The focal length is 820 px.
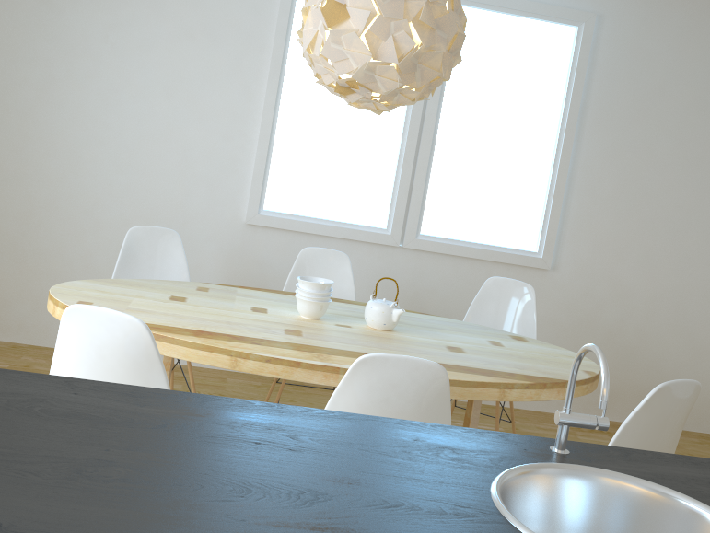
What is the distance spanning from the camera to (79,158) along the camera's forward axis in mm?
4663

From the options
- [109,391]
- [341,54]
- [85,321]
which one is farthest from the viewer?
[341,54]

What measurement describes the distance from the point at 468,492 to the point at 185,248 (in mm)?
3772

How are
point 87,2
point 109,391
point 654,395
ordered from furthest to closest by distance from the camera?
point 87,2 → point 654,395 → point 109,391

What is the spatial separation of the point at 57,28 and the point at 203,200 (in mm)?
1267

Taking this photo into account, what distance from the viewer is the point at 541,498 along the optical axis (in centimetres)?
141

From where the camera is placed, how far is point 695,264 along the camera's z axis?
5.17 metres

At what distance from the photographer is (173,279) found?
4015mm

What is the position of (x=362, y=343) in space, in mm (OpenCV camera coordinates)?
(27, 284, 3048)

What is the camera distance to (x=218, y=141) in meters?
4.73

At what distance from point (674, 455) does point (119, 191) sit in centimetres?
378

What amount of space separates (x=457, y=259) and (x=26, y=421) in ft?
12.9

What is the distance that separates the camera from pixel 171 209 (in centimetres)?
477

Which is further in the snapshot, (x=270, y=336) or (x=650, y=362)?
(x=650, y=362)

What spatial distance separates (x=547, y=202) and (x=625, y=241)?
1.89 feet

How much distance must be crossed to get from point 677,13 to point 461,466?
14.4ft

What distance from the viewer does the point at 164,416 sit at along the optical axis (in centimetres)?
135

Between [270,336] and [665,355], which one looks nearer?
[270,336]

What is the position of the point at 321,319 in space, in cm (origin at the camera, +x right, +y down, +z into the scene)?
(-13, 21, 334)

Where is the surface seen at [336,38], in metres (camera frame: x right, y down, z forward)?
(-0.06, -0.80, 2.80)

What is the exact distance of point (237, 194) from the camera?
4.79m

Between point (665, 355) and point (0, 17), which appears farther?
point (665, 355)

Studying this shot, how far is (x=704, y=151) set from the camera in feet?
16.6
